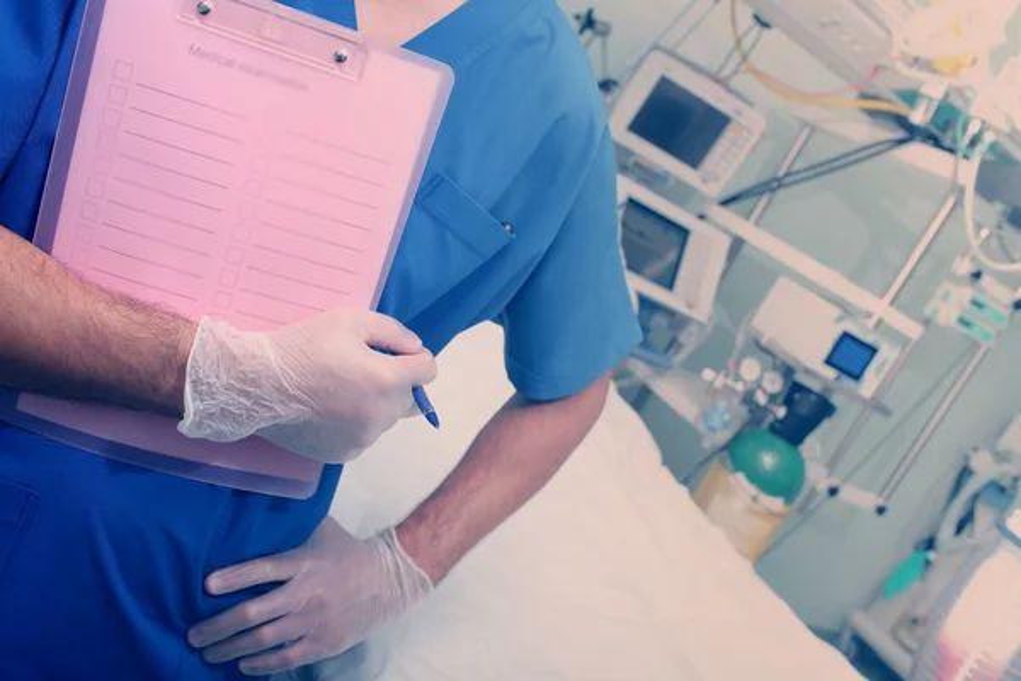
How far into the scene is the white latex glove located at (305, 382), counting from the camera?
0.734 meters.

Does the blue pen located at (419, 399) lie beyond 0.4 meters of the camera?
Yes.

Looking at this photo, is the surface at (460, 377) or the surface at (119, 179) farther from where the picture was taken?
The surface at (460, 377).

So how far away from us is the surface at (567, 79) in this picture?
0.791 meters.

